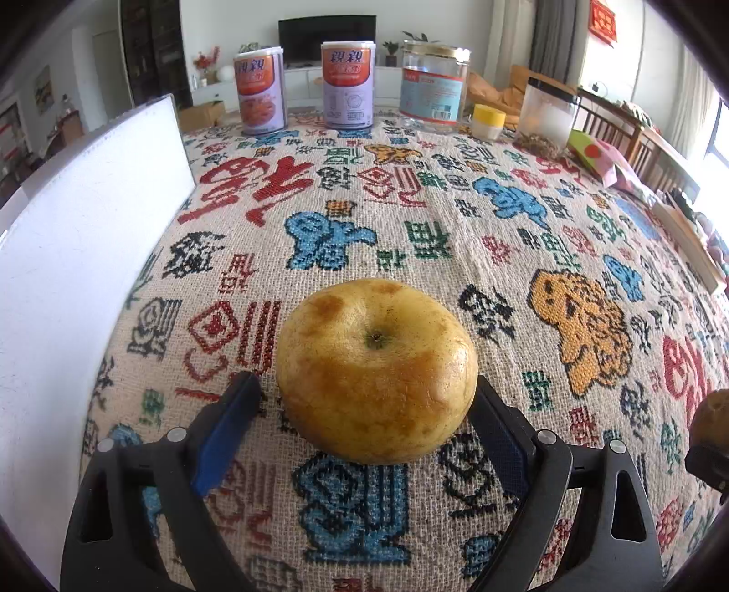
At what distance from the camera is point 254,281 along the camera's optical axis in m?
0.152

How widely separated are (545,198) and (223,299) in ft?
0.968

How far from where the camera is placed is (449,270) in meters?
0.158

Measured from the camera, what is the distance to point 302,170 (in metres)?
0.232

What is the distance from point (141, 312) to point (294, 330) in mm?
131

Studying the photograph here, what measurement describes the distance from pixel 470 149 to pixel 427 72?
0.112 m

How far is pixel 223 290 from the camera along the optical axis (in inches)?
5.81

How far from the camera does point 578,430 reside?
3.83 inches

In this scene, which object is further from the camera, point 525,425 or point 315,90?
point 315,90

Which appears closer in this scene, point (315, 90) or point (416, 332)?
point (416, 332)

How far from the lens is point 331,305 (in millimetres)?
80

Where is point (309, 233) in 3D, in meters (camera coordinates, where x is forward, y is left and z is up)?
(0.176, 0.033, 0.044)

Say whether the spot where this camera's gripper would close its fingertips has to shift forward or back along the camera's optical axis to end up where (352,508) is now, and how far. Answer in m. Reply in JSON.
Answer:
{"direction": "back", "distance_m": 0.046}

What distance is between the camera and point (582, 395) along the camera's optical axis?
4.27 inches

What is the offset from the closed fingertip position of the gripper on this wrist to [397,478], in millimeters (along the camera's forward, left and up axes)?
(-38, -15, -34)

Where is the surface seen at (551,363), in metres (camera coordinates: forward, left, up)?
(0.121, -0.100, -0.032)

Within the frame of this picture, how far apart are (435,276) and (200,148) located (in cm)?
35.0

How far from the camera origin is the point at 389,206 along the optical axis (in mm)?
198

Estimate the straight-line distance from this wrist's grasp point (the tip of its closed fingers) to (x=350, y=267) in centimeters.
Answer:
6.1

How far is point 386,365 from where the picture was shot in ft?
0.223

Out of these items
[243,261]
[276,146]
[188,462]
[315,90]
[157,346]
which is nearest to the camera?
[188,462]

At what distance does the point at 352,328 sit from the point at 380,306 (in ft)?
0.037

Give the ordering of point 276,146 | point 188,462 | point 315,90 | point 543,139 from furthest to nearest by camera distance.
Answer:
point 315,90 → point 543,139 → point 276,146 → point 188,462

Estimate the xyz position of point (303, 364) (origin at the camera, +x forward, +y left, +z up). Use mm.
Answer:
(71, 15, -16)

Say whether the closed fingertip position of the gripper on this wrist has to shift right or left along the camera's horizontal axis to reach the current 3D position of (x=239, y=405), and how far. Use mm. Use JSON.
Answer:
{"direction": "left", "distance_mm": 42}

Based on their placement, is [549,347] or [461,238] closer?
[549,347]

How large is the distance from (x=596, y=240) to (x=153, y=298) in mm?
357
